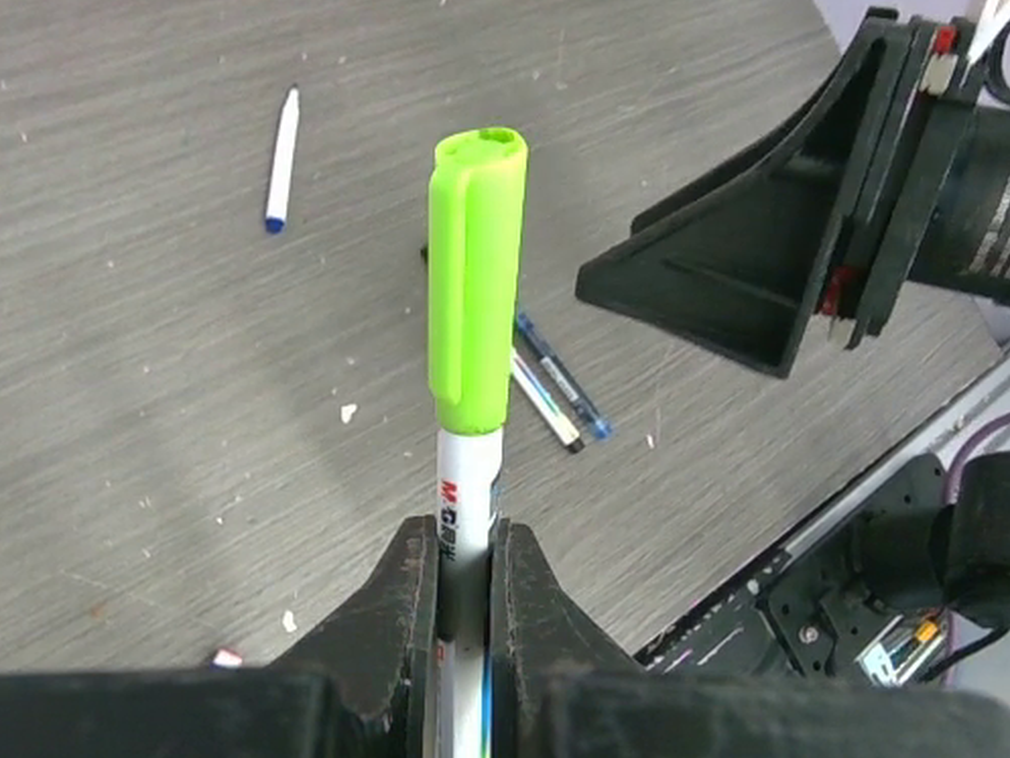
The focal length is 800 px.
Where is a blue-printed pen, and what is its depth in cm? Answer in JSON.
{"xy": [547, 358], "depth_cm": 45.0}
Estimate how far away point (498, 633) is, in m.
0.094
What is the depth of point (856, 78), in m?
0.207
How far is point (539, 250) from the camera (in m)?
0.473
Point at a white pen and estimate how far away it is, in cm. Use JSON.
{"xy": [287, 139], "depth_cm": 41.6}
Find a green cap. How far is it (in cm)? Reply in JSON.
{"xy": [480, 165], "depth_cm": 9.7}
